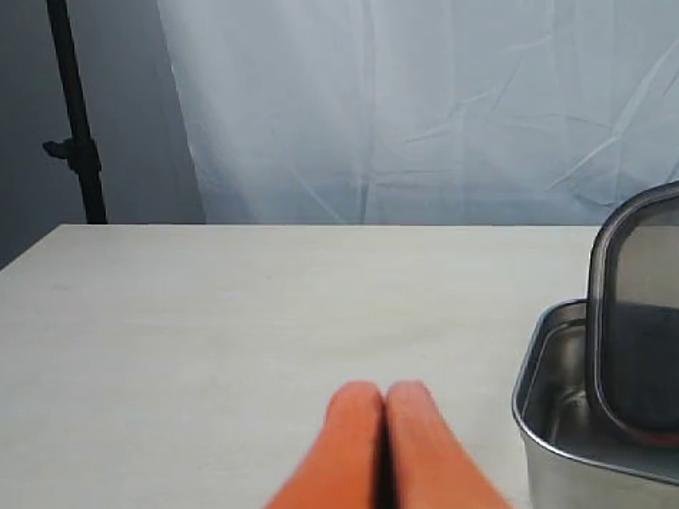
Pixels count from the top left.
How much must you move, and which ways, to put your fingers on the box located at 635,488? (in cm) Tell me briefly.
Should be 11.7 cm to the right, 14.2 cm down and 16.3 cm forward.
